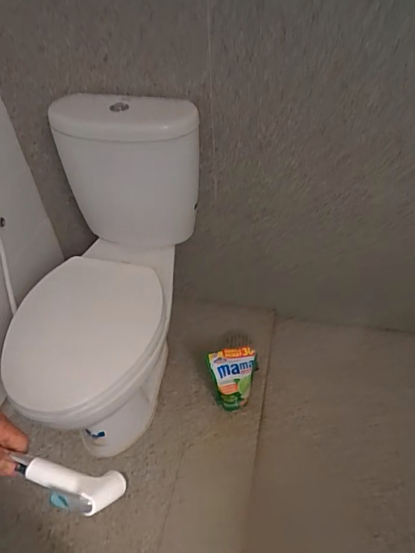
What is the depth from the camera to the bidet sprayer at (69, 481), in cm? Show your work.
Edges: (16, 470), (126, 490)
Real size across the line of sight ≈ 13.0 cm
Apparent size = sqrt((126 - 16)^2 + (490 - 470)^2) = 112 px
Focal length ≈ 420 px
Depth = focal length * real size / apparent size = 420 * 13.0 / 112 = 48.8 cm
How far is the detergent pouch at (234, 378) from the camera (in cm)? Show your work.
Edges: (231, 347), (231, 411)
Real size across the line of sight ≈ 18.5 cm
Apparent size = 411 - 347 = 64 px
Depth = focal length * real size / apparent size = 420 * 18.5 / 64 = 121.4 cm
